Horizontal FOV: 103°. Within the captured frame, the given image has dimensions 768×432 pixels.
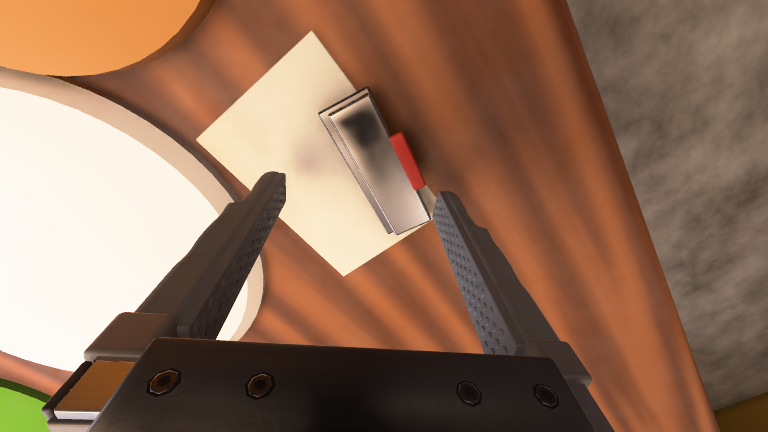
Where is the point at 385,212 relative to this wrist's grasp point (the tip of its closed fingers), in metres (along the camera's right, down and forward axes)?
(0.013, 0.009, 0.023)

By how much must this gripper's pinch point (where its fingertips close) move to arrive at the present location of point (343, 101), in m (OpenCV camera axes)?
(-0.010, -0.051, -0.001)

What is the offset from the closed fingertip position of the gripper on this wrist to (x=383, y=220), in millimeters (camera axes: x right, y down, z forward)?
(11, 14, 36)

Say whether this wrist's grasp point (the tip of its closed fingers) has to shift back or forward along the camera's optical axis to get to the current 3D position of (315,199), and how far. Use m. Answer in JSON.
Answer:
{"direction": "forward", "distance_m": 0.029}

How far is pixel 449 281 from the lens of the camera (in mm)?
239

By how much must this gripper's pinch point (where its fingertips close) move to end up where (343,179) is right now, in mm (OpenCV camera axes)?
(-14, -12, 24)

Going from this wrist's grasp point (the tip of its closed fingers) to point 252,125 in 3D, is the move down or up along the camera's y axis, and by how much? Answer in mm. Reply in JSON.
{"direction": "up", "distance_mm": 40}

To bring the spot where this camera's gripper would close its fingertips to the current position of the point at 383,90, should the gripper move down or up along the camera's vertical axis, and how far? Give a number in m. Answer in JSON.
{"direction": "up", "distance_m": 0.058}

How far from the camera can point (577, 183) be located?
0.666 ft

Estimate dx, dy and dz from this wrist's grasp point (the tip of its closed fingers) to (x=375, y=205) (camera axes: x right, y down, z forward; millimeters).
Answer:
(6, 4, 31)

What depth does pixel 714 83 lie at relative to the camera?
897 millimetres

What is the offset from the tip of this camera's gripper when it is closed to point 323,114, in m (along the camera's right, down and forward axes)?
(-0.022, -0.045, 0.001)

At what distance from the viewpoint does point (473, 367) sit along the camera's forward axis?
6.1 cm

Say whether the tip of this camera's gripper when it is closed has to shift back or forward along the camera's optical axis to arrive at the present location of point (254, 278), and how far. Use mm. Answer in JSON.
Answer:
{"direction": "forward", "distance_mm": 47}

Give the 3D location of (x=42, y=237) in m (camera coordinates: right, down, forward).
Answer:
(-0.207, 0.013, 0.186)

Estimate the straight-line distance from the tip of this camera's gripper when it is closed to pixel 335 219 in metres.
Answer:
0.045

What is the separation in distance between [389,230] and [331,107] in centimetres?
8.6

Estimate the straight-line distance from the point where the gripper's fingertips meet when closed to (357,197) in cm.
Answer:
3.1
